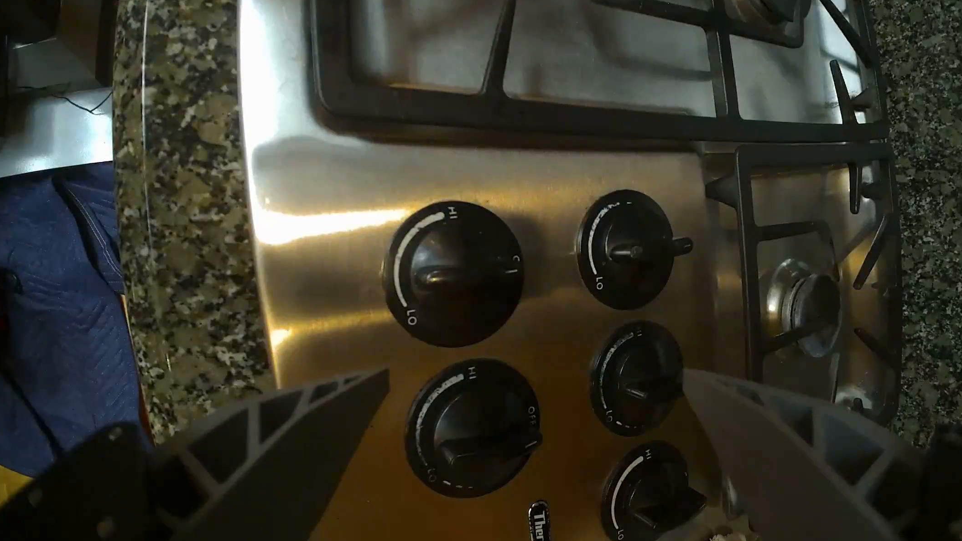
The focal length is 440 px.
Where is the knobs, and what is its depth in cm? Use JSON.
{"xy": [470, 429], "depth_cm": 20.2}
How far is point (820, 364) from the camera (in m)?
0.342
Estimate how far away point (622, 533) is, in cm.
25.1
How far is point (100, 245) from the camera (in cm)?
73.0
